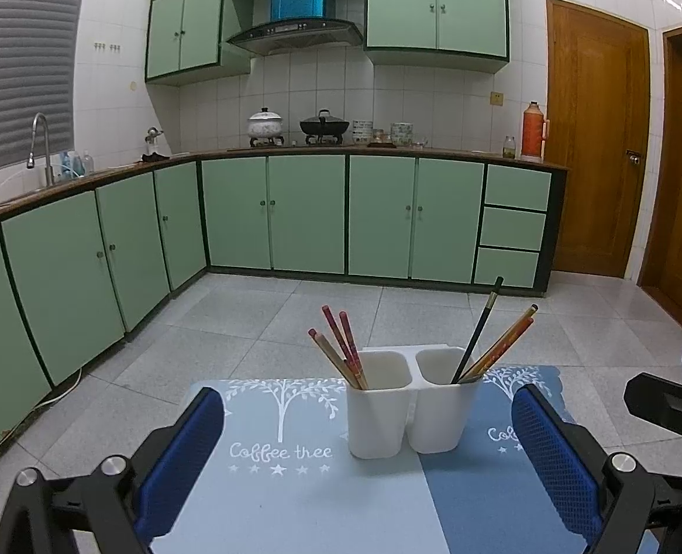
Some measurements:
Q1. Tell me the depth offset from pixel (99, 182) to the grey tiled floor at (262, 320). I need it in feet. Format: JSON
A1. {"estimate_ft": 1.6}

Q2. Tell me the depth offset from the blue two-tone mat at (321, 531) to pixel (382, 318). I need it in feet. Format: JSON
A2. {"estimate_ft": 4.7}

Q3. Tell me the depth offset from the white two-compartment utensil holder at (402, 402) to pixel (302, 248). I need it in feet. Format: JSON
A3. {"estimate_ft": 5.7}

Q4. Tell me the depth offset from pixel (455, 153) to pixel (200, 135). I need it in feet. Format: JSON
A4. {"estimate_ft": 2.6}

